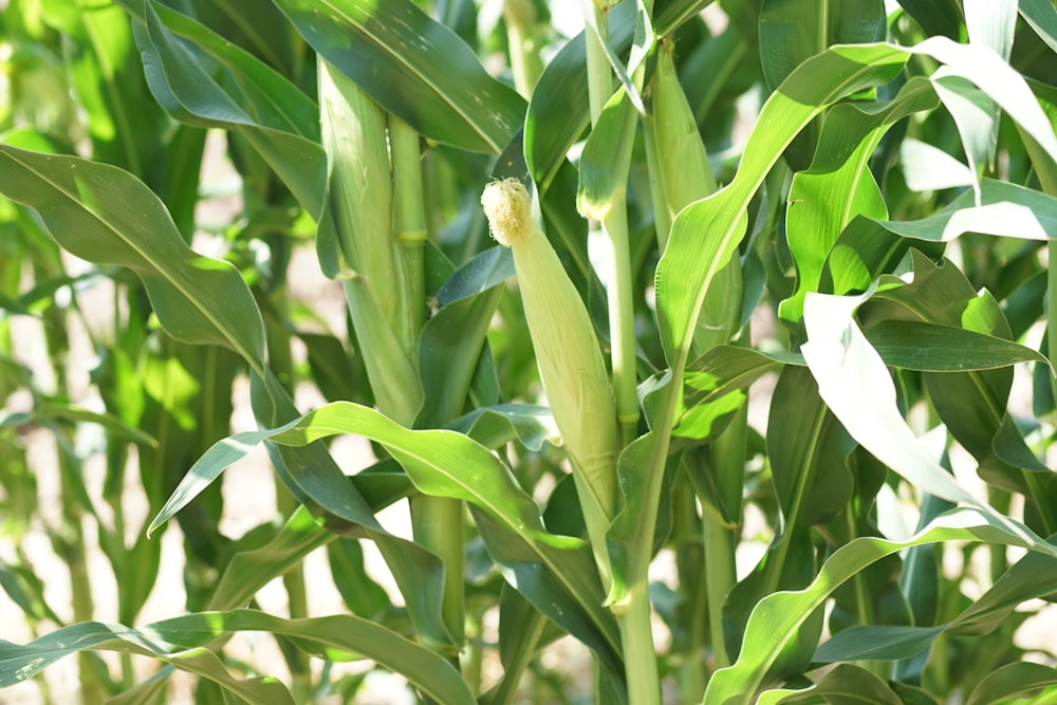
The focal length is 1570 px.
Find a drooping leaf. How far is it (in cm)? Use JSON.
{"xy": [945, 347], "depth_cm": 108.1}
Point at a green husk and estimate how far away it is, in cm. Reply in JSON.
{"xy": [563, 356], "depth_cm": 108.2}
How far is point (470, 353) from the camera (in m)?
1.261
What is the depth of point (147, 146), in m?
1.590
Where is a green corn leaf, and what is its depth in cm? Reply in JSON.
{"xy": [433, 478], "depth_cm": 113.5}
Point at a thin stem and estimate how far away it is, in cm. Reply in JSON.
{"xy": [413, 238], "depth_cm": 126.5}
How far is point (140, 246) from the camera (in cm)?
116.5
